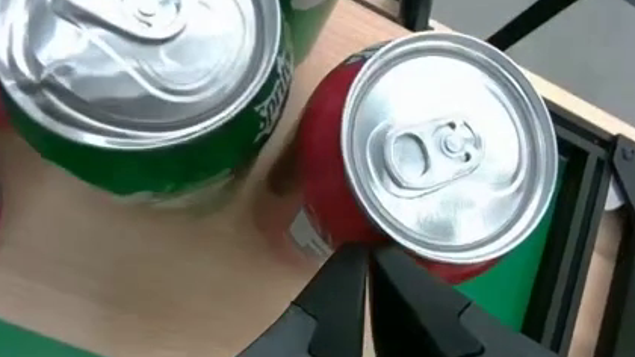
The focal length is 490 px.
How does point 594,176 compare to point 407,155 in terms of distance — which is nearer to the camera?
point 407,155

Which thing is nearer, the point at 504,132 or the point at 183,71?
the point at 183,71

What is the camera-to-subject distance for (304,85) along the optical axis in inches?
9.09

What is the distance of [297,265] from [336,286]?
0.460 ft

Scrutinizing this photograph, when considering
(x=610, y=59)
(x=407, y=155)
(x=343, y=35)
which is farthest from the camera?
(x=610, y=59)

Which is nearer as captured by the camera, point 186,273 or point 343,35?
point 186,273

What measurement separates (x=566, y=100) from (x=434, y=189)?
236 mm

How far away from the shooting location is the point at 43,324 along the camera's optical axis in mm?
191

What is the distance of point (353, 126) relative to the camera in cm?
12.2

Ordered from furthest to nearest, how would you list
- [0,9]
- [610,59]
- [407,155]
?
1. [610,59]
2. [407,155]
3. [0,9]

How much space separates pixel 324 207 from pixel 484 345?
7.2 cm

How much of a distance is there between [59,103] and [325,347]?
0.066m

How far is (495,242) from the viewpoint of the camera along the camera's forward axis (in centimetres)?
12.1

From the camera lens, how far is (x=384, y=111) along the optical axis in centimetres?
12.4

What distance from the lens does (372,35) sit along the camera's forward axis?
244 millimetres

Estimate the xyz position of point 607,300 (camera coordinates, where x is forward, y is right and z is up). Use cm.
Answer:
(29.7, 18.0, -7.6)

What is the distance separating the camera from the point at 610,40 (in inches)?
55.15

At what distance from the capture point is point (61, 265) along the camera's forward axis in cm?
19.5

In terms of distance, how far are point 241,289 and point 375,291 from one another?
0.423 ft

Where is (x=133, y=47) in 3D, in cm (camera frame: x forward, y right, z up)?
(9.3, -3.5, 2.5)

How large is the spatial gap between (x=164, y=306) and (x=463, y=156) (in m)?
0.140

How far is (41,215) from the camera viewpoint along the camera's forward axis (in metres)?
0.197

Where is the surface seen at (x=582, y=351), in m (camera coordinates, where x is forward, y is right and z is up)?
(0.287, 0.159, -0.104)
